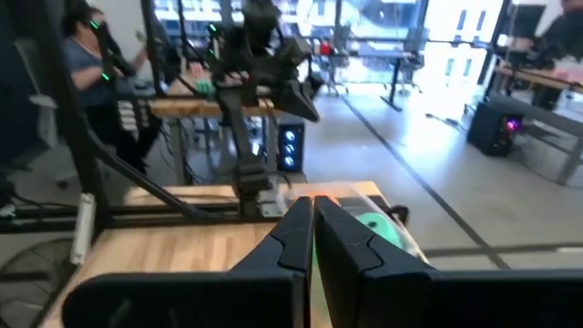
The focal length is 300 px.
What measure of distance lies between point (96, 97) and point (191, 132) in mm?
1458

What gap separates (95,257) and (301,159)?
2063 millimetres

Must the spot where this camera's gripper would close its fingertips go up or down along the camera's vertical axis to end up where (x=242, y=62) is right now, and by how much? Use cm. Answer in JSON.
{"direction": "up", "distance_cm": 19.9}

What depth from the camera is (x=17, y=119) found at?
8.813ft

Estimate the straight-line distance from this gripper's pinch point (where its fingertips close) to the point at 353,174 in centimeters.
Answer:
267.1

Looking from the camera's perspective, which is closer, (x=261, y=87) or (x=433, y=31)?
(x=261, y=87)

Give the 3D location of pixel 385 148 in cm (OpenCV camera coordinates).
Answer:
(104.4, -13.7, 322.6)

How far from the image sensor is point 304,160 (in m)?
2.933

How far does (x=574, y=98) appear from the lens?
2740 mm

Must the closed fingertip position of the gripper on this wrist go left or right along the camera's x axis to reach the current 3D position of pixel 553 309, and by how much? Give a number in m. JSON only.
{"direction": "right", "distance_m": 0.021}

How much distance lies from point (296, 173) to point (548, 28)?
320.9 cm

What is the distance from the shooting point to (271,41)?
1.697 feet

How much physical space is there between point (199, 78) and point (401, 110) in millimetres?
3433

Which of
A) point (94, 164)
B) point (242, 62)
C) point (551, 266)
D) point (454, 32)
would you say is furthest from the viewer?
point (454, 32)

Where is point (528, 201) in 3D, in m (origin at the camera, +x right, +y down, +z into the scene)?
(1.967, 0.332, 2.409)

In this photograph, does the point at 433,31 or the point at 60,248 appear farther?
the point at 433,31

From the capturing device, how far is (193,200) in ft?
2.780

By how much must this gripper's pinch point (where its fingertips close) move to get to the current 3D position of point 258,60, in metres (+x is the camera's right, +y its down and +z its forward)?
(-0.066, -0.195, 0.410)

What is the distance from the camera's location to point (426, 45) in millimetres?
4739

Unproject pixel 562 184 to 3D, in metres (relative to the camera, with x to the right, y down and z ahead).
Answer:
(2.480, 0.210, 2.663)

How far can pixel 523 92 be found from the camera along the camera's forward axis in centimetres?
333.3

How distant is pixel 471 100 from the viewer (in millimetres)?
4456

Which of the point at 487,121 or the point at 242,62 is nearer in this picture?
the point at 242,62

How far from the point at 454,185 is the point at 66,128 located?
278.1 cm

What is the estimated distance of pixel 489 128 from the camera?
3.081 meters

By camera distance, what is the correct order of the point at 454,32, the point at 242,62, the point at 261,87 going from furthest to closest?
the point at 454,32 → the point at 242,62 → the point at 261,87

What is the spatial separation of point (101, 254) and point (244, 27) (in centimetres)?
58.0
